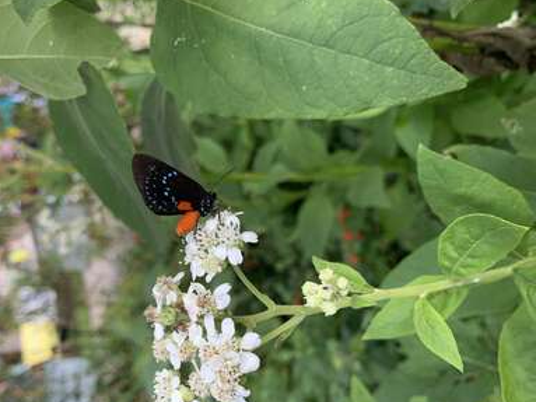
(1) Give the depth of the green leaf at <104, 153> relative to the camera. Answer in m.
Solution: 0.368
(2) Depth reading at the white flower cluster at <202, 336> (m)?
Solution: 0.322
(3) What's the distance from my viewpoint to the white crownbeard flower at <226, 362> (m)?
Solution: 0.312
